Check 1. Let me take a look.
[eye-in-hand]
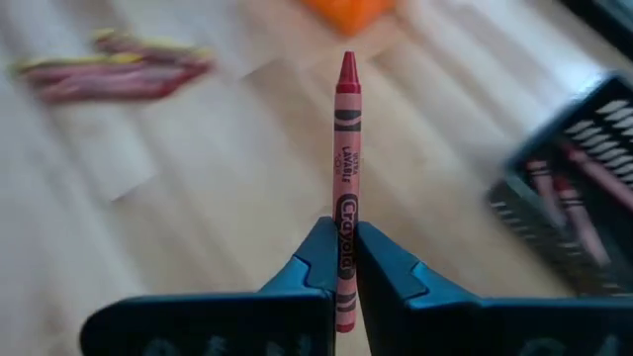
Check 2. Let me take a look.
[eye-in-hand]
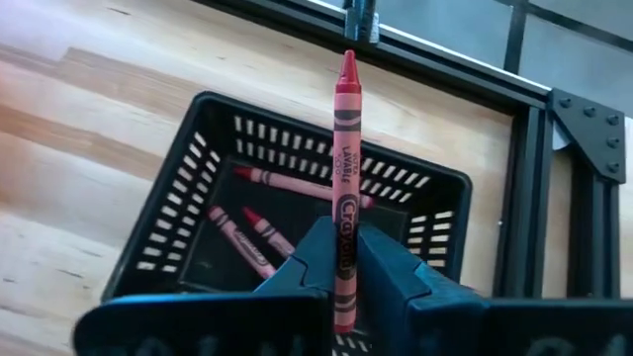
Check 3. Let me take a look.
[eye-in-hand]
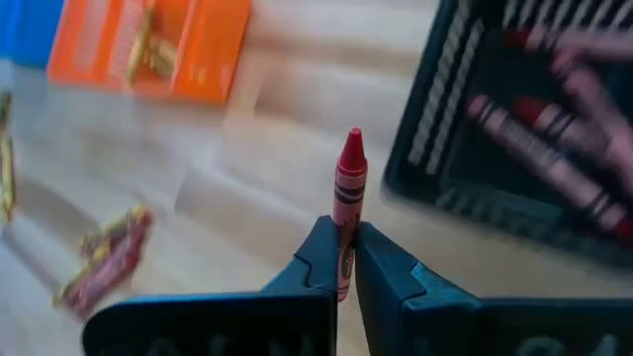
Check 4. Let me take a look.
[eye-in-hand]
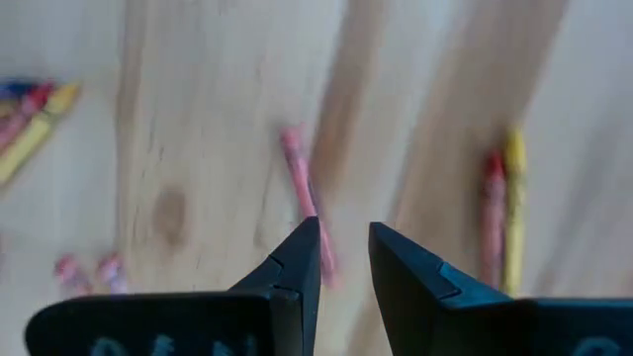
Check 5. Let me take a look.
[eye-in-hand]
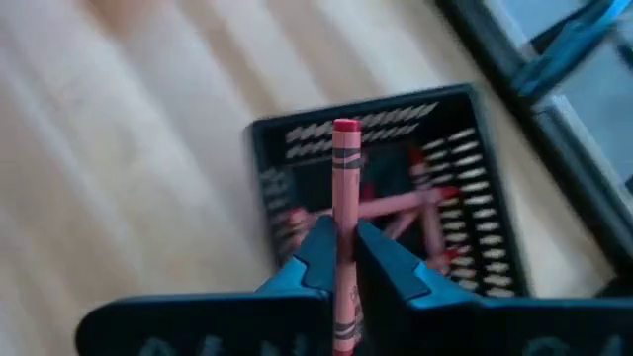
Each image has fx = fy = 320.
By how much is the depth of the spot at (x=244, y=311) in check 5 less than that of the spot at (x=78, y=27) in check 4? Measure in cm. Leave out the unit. 11.1
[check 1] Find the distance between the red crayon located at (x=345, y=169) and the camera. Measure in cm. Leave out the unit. 9.5
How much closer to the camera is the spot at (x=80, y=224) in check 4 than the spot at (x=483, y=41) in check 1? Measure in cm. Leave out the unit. 9.9
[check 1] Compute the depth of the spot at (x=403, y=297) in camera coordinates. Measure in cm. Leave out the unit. 6.1
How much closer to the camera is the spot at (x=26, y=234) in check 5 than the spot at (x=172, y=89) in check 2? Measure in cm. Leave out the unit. 5.6
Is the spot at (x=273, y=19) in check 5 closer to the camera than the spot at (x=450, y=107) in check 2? Yes
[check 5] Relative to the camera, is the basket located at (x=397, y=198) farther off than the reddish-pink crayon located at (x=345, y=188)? Yes
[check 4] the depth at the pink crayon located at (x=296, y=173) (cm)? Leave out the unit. 15.4
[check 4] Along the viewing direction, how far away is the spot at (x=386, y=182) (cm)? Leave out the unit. 15.1
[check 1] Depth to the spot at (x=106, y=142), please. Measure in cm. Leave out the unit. 22.2
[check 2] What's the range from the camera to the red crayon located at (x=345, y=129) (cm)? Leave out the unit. 9.4
